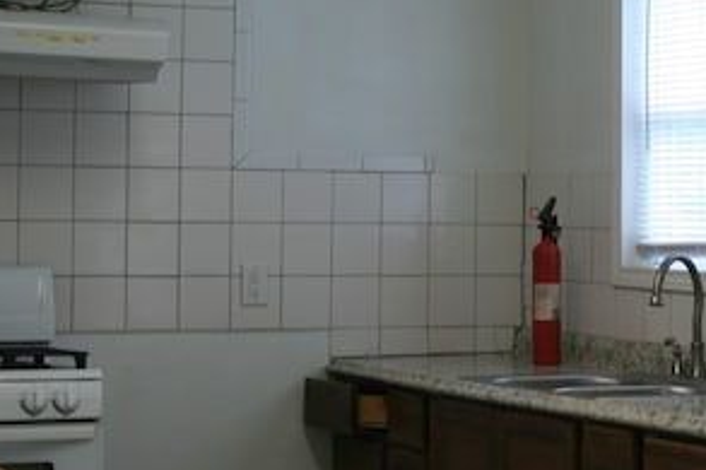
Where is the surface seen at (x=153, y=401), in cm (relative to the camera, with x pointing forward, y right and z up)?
(572, -58, -48)

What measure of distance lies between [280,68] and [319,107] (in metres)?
0.17

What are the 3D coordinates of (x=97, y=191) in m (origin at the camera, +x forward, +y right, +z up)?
(5.67, -0.73, 0.13)

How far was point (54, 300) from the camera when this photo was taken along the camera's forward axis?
557 cm

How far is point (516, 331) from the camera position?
612cm

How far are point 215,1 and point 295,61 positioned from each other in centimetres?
30

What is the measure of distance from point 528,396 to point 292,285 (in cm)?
138

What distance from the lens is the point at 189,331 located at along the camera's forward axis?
18.9ft

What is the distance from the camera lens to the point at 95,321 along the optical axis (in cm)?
567

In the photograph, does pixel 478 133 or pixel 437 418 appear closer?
pixel 437 418

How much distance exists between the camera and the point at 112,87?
5691 millimetres

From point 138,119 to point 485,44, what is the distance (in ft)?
3.76

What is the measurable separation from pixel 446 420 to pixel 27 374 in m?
1.09

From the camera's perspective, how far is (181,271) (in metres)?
5.76

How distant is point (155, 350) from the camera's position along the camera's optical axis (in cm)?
572

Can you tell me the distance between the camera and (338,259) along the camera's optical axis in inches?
234

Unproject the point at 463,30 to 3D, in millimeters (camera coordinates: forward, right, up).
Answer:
(6094, 348, 646)

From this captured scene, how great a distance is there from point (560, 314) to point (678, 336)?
0.59 meters

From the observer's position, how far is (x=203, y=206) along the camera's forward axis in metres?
5.79

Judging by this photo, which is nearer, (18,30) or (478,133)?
(18,30)
